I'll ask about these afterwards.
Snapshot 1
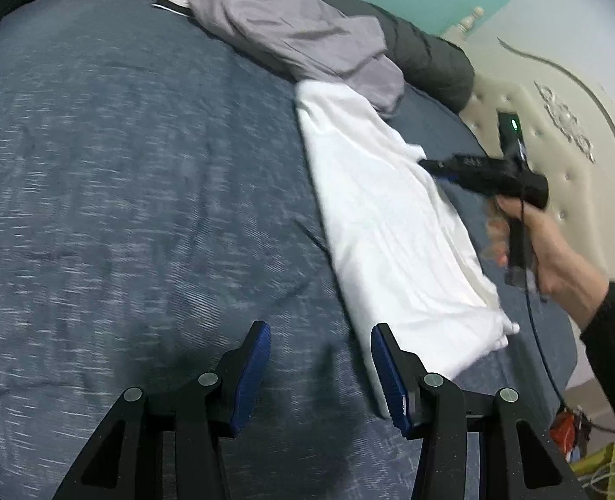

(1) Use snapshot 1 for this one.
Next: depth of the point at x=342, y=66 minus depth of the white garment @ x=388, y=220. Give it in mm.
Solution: around 102 mm
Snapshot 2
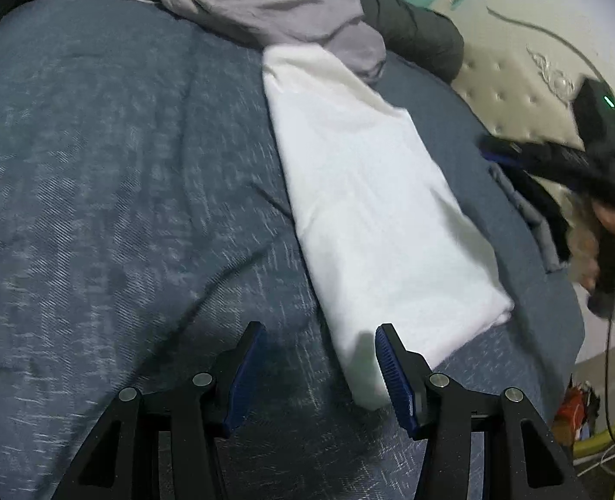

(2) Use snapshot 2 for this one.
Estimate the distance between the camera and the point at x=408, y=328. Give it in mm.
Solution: around 147 mm
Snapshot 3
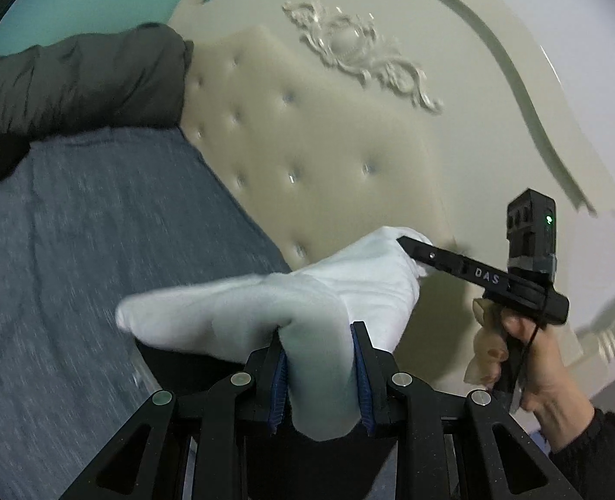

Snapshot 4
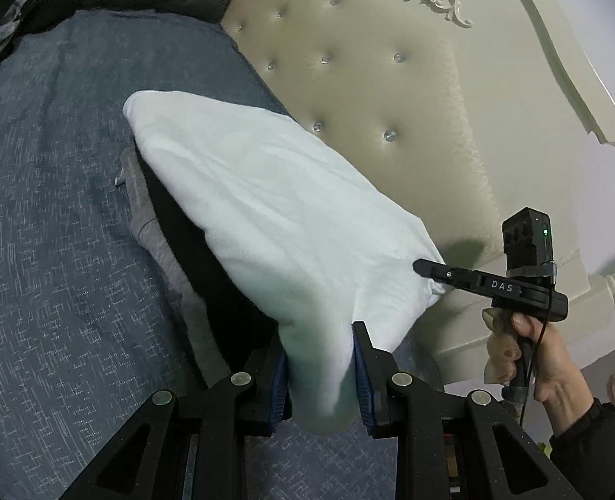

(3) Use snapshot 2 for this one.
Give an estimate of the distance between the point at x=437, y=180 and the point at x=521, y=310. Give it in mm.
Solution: around 226 mm
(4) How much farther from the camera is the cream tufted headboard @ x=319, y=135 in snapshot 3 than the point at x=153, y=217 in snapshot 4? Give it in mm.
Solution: 193 mm
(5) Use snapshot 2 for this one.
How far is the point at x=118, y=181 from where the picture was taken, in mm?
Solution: around 119 mm
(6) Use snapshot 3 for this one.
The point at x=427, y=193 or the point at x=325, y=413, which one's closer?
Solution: the point at x=325, y=413
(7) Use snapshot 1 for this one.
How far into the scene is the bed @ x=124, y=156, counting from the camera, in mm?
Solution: around 136 mm
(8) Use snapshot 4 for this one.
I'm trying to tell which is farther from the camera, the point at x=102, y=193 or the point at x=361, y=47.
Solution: the point at x=361, y=47
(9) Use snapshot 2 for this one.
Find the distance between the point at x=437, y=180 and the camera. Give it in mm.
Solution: around 294 mm
